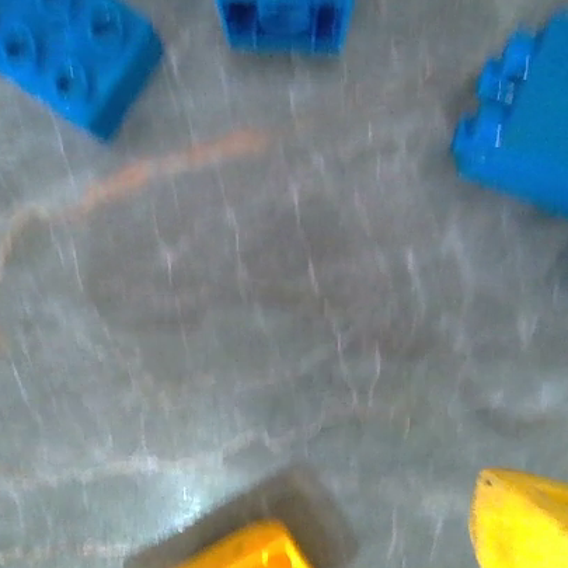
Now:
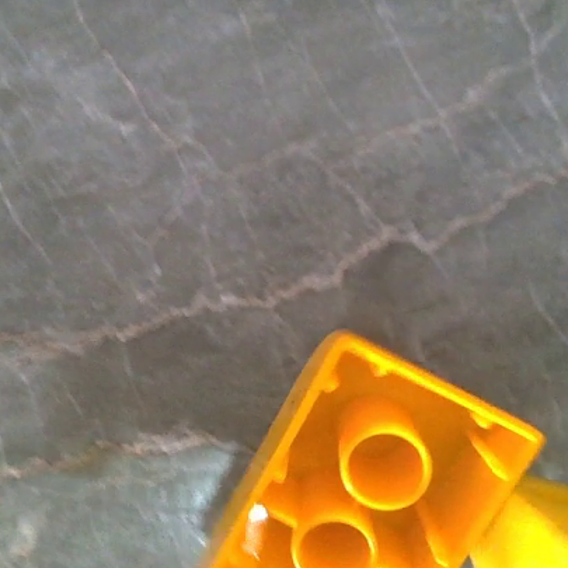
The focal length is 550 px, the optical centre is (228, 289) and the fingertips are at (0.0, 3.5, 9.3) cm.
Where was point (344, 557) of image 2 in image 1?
out of view
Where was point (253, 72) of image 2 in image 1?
[180, 333]
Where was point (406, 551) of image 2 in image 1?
out of view
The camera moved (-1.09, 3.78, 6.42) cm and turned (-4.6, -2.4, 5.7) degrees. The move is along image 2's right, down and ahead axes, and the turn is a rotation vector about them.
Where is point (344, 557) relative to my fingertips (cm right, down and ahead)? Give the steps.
In image 1: out of view, so can't triangulate
Depth by eye: about 8.5 cm
Right of the camera = (x - centre x) * depth / focal length = (344 - 228) * 8.5 / 550 = 1.8 cm
Down from the camera = (y - centre y) * depth / focal length = (557 - 289) * 8.5 / 550 = 4.1 cm
From the fingertips = (right, down, depth) - fingertips = (1.8, 4.1, 8.5) - (0.0, 3.5, 9.3) = (1.8, 0.6, -0.8) cm
Would closing now pinch that exact spot? yes
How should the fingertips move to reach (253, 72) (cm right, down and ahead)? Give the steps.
In image 1: (180, 333)
Lens distortion: small
Without the rotation = (180, 333) rotated by (4.6, 2.4, -5.7) degrees = (206, 292)
Disparity in y = 292 - 72 = 220 px
Pixels from centre = 292 - 289 = 3 px
Depth = (focal length * move down - pixels from centre * move ahead) / disparity = (550 * 3.78 - 3 * 6.42) / 220 = (2079 - 19.26) / 220 = 2059.74 / 220 = 9.4 cm
Right of the camera = (x - centre x) * depth / focal length = (253 - 228) * 9.4 / 550 = 0.4 cm
Down from the camera = (y - centre y) * depth / focal length = (72 - 289) * 9.4 / 550 = -3.7 cm
From the fingertips = (right, down, depth) - fingertips = (0.4, -3.7, 9.4) - (0.0, 3.5, 9.3) = (0.4, -7.2, 0.1) cm
Would closing now pinch that exact spot? no
